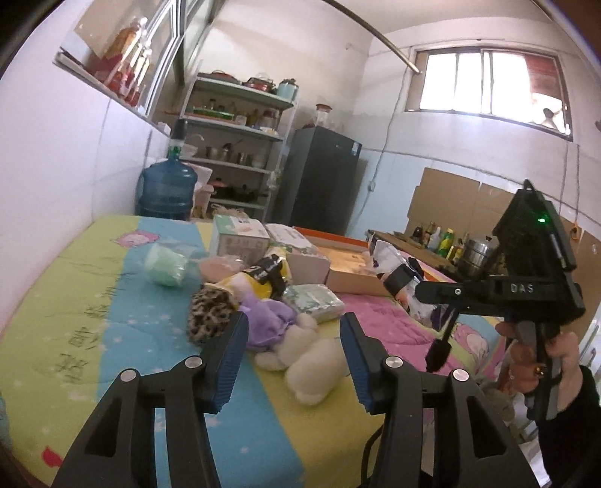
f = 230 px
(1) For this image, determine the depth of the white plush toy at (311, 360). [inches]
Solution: It's roughly 6.3 in from the lens.
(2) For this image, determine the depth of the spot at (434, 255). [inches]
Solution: It's roughly 55.2 in from the lens.
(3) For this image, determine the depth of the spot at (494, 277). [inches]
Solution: It's roughly 5.0 in from the lens.
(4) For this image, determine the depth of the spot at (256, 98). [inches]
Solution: It's roughly 73.1 in from the lens.
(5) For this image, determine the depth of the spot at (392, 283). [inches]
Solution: It's roughly 8.3 in from the lens.
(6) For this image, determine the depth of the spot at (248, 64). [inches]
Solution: It's roughly 69.0 in from the lens.
